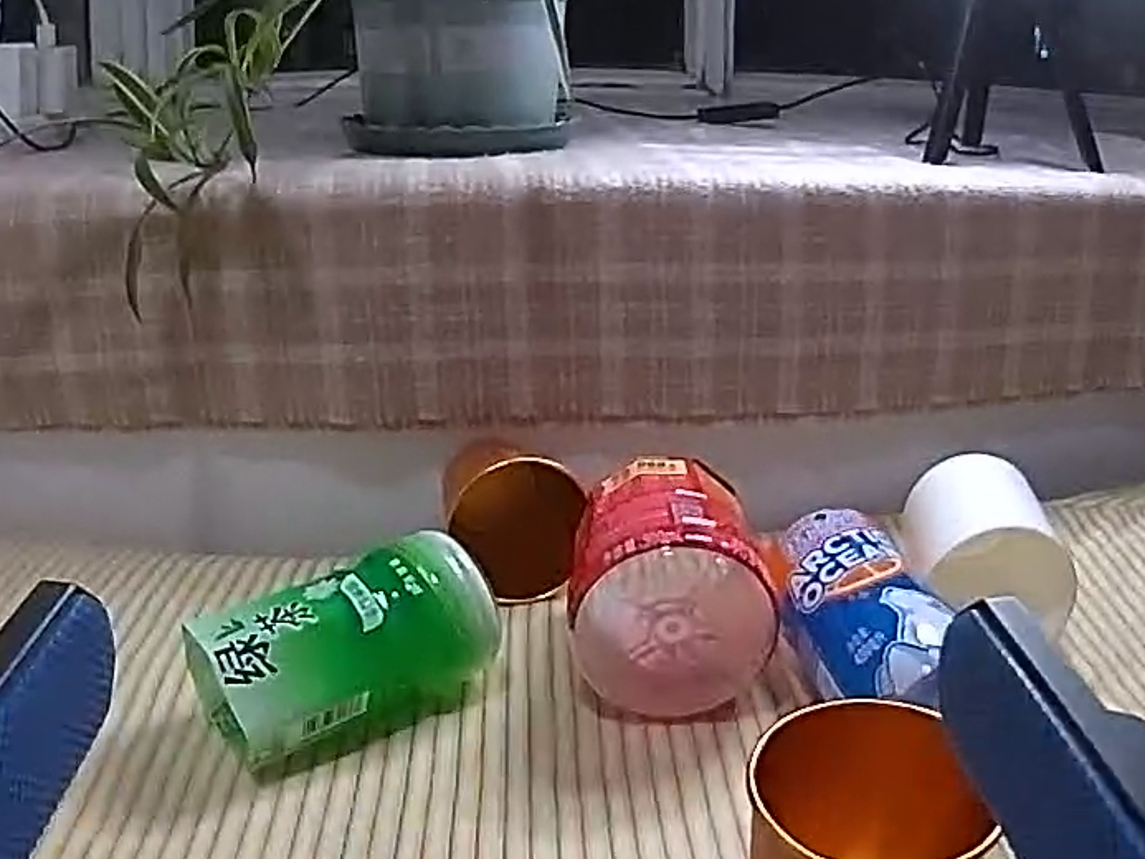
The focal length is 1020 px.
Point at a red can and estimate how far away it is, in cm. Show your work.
Pixel: (673, 607)
Endpoints: (569, 588), (774, 588)
Size in the image = 774 - 569 = 205 px
Real size ≈ 7.8 cm
Distance from the camera = focal length × real size / size in the image = 1020 × 7.8 / 205 = 38.8 cm
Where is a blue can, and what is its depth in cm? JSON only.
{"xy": [864, 628], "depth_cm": 34.8}
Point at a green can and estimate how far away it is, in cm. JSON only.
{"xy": [379, 643], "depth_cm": 36.8}
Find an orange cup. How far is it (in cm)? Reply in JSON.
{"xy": [874, 830], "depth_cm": 26.0}
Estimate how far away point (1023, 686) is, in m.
0.086
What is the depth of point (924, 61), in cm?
129.0
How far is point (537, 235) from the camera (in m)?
0.511
